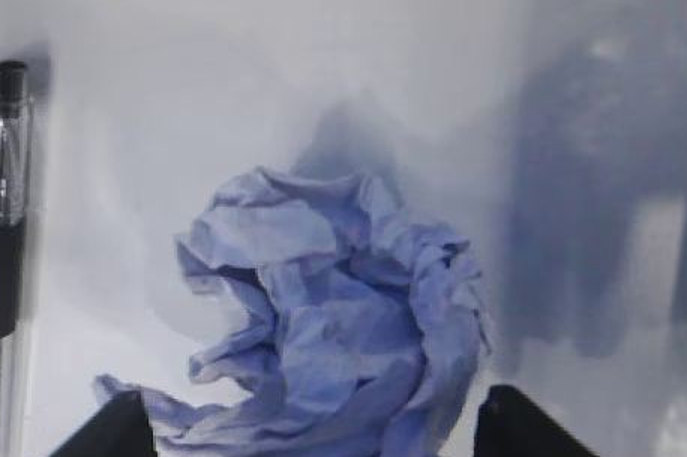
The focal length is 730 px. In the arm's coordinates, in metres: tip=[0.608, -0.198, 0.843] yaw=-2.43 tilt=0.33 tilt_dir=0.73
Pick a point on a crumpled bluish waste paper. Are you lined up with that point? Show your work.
Crumpled bluish waste paper: at (335, 366)
Going straight down, the gripper lands at: (307, 409)
Offset right in the image: about 0.005 m
Offset up in the image: about 0.009 m
Image right, in the arm's axes = (cos(yaw), sin(yaw)) = (cos(-2.43), sin(-2.43)) = (-0.757, -0.653)
Image up, in the arm's axes = (-sin(yaw), cos(yaw)) = (0.653, -0.757)
Move = offset right * image right + offset up * image up = 0.005 * (-0.757, -0.653) + 0.009 * (0.653, -0.757) = (0.002, -0.010) m
Target = tip + move = (0.608, -0.198) + (0.002, -0.010) = (0.610, -0.208) m
Length of the move = sqrt(0.002^2 + (-0.010)^2) = 0.010 m
Lined up (within 0.02 m)? 0.010 < 0.02, so yes
